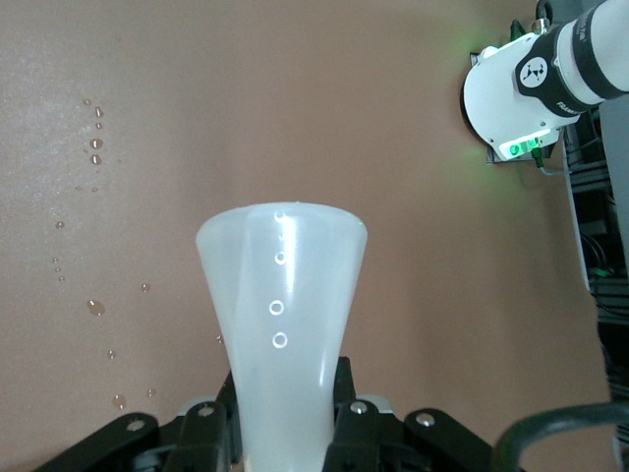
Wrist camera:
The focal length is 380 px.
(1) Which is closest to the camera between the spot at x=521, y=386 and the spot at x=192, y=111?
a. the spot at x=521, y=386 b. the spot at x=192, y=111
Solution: b
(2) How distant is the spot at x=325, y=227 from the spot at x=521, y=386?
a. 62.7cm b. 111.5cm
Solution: a
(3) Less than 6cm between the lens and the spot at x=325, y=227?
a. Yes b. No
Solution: b
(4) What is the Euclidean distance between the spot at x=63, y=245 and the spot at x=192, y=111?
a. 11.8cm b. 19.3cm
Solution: b
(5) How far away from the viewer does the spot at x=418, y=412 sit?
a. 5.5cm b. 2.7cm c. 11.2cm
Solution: c
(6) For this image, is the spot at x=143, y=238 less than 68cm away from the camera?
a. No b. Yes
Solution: b
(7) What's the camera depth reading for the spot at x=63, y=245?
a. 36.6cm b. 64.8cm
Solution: a
